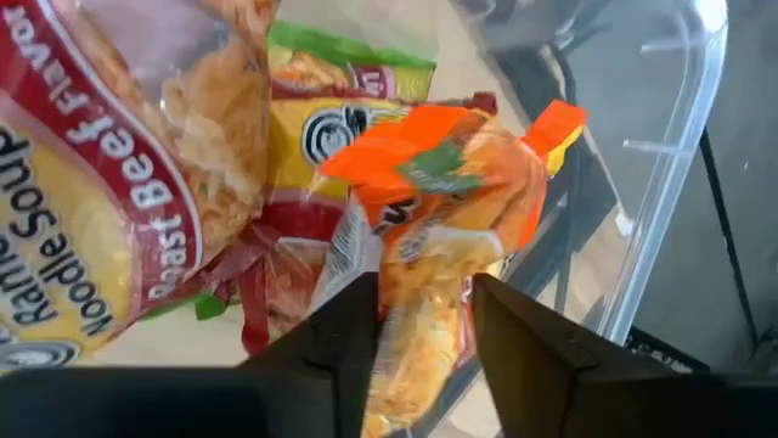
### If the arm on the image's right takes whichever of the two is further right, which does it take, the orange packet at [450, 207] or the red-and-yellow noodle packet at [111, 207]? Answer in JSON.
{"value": "the orange packet"}

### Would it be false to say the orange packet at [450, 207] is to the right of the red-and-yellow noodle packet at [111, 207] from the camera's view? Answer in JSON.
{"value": "no"}

